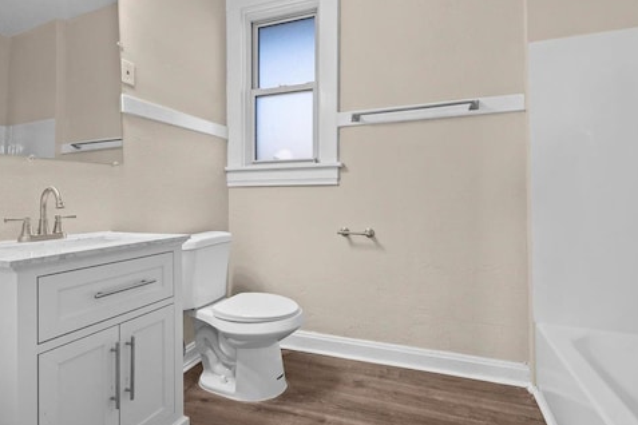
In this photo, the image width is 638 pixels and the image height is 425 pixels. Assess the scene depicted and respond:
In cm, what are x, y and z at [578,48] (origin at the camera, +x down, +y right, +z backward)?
(-74, 118, -155)

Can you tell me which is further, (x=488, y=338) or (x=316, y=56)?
(x=316, y=56)

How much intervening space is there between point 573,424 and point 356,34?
6.76ft

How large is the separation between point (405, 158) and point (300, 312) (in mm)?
1004

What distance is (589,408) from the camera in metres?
1.03

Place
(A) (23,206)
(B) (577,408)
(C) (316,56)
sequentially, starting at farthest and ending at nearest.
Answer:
(C) (316,56), (A) (23,206), (B) (577,408)

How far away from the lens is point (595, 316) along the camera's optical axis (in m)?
1.56

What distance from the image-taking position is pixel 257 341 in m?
1.64

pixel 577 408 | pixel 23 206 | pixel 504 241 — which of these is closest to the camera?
pixel 577 408

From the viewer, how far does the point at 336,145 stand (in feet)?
7.03

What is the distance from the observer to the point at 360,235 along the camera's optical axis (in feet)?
6.95

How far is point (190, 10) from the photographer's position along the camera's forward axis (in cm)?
210

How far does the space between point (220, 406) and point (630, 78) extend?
232 centimetres

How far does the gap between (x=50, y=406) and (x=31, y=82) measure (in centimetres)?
111

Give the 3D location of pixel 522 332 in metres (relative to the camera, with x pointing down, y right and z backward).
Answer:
(0.60, 1.03, -1.82)

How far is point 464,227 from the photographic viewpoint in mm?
1897

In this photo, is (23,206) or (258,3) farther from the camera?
(258,3)

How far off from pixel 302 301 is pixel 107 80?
1572 mm

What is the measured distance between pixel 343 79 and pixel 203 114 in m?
0.88

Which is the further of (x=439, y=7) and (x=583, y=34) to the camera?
(x=439, y=7)

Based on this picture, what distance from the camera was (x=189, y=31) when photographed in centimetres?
210

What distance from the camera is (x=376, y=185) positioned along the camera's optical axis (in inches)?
81.7

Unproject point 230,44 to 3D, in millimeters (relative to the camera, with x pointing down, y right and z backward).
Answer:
(-1122, -582, -2373)
